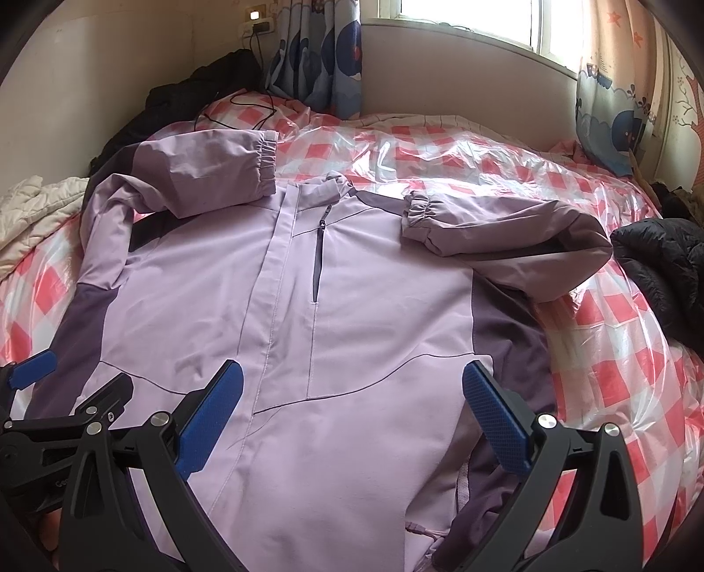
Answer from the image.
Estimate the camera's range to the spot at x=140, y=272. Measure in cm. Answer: I'd say 27.0 centimetres.
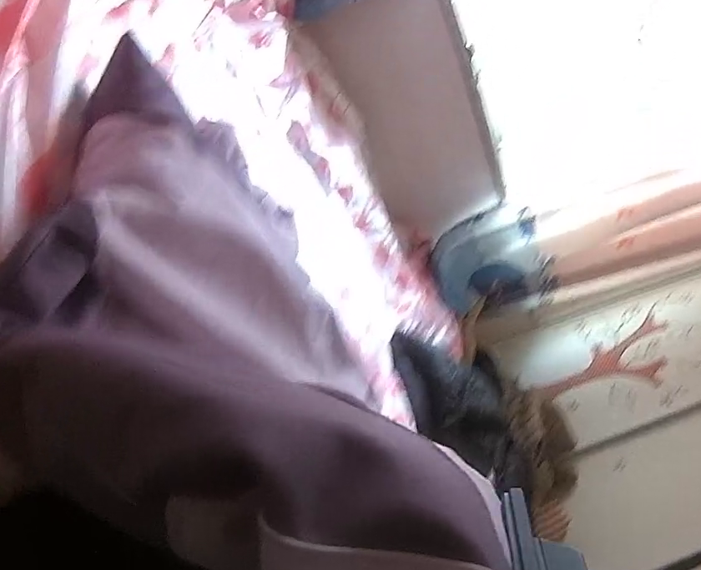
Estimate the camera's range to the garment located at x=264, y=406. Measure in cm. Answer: I'd say 9.1 centimetres.
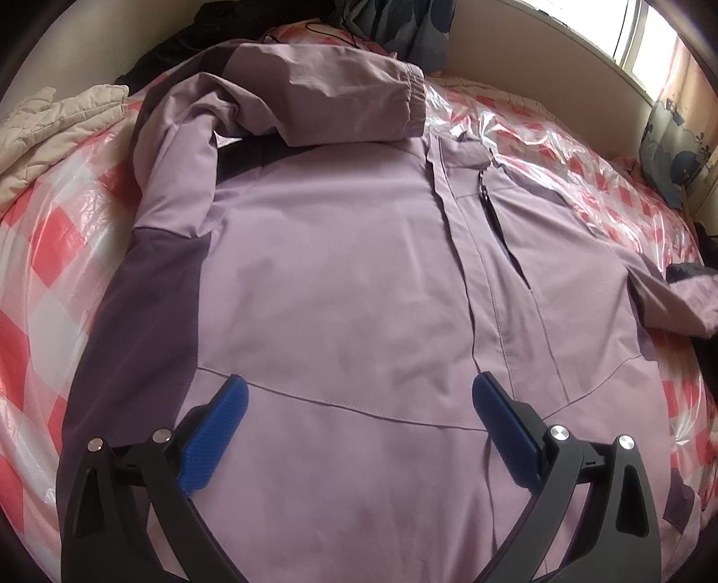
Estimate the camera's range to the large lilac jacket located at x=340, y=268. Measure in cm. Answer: I'd say 19.8 centimetres.
